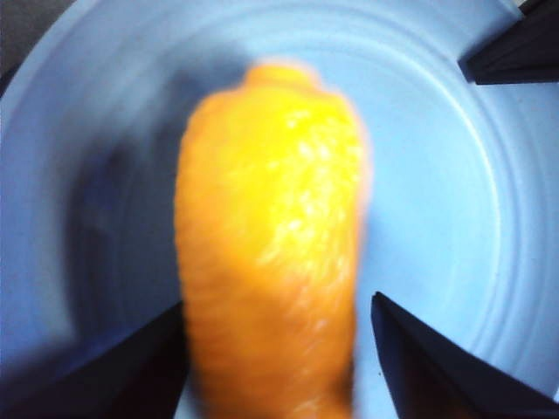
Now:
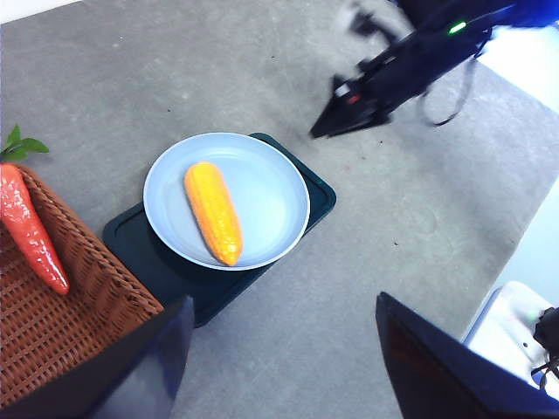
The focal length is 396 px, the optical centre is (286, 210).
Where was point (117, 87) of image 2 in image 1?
out of view
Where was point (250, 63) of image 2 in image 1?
out of view
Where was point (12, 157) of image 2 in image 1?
out of view
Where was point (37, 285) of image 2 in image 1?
out of view
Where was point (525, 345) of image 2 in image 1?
out of view
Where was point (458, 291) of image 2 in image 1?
out of view
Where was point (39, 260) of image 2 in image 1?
out of view
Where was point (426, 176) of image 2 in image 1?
out of view
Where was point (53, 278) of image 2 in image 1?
out of view
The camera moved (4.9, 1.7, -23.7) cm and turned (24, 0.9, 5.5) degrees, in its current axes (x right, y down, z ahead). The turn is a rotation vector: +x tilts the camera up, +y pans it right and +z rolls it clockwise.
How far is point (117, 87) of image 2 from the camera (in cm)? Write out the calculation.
Same point in image 1: out of view, so can't triangulate
Depth ≈ 59.9 cm
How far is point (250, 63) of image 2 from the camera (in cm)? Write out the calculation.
Same point in image 1: out of view, so can't triangulate
Depth ≈ 69.7 cm
